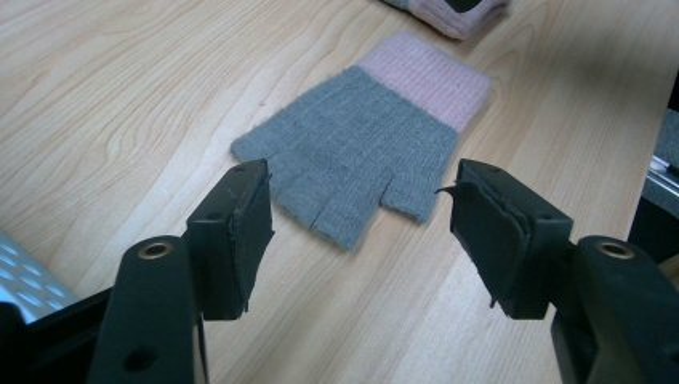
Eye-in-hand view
Input: What's the camera's distance to point (x=127, y=68)?
a: 74.4 cm
b: 135.7 cm
c: 40.8 cm
d: 22.4 cm
Output: d
Input: How far apart, point to point, are point (x=127, y=68) and point (x=21, y=162)?
a: 12.8 cm
b: 8.2 cm
c: 20.0 cm
d: 5.3 cm
Output: b
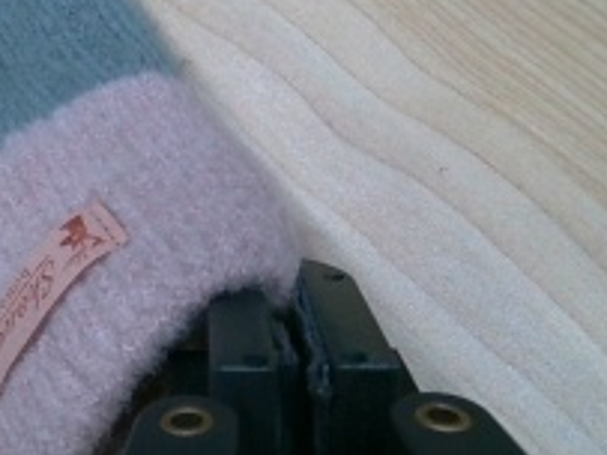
Input: What's the camera's distance to point (x=79, y=237)?
a: 3.4 cm
b: 5.1 cm
c: 11.3 cm
d: 7.6 cm
Output: c
Input: How far apart, point to point, are point (x=10, y=303) and point (x=28, y=124)?
a: 2.2 cm
b: 1.1 cm
c: 4.5 cm
Output: c
